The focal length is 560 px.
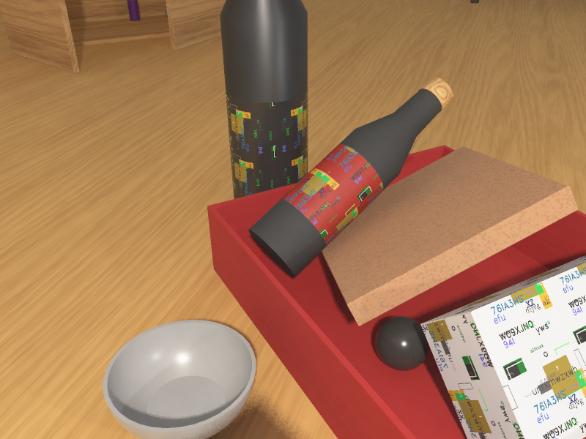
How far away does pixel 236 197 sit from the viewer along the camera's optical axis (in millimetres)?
638

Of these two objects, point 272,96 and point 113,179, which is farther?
point 113,179

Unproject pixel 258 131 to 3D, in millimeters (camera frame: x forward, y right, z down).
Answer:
(576, -35, -91)

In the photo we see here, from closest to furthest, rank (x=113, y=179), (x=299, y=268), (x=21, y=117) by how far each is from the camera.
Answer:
(x=299, y=268), (x=113, y=179), (x=21, y=117)

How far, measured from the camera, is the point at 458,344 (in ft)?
1.189

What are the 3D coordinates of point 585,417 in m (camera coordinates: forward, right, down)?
(0.347, 0.182, 0.123)

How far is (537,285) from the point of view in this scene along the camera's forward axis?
1.201ft

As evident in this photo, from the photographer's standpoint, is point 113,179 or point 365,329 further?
point 113,179

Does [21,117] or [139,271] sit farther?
[21,117]

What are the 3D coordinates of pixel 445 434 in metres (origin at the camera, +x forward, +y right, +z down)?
(0.396, 0.108, 0.152)

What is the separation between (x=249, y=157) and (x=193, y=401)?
26.8cm

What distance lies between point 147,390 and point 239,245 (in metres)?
0.138

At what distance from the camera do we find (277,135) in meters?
0.579

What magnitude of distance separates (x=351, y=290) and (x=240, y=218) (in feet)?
0.604

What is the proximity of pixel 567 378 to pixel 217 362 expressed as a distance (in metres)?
0.252

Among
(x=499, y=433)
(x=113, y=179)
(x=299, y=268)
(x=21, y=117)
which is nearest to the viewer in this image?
(x=499, y=433)

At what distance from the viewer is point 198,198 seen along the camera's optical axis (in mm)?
715

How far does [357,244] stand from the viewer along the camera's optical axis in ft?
1.591

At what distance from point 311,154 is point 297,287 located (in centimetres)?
33.2

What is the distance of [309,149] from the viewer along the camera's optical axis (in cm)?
84.7

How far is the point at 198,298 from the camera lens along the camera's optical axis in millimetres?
537

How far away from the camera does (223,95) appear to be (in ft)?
3.547

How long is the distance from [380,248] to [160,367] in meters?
0.201
